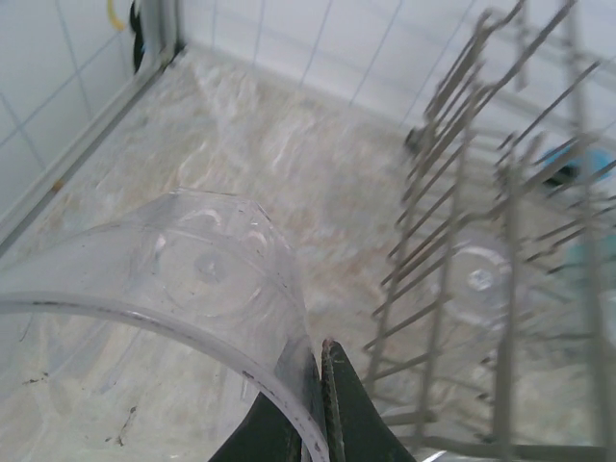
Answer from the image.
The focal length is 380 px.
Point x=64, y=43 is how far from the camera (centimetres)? 35.2 centimetres
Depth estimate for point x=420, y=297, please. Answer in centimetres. 37.3 centimetres
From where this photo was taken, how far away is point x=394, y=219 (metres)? 0.415 metres
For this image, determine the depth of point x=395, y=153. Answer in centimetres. 46.8 centimetres
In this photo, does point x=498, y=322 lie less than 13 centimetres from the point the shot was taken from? Nope
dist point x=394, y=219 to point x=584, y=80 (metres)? 0.262 metres
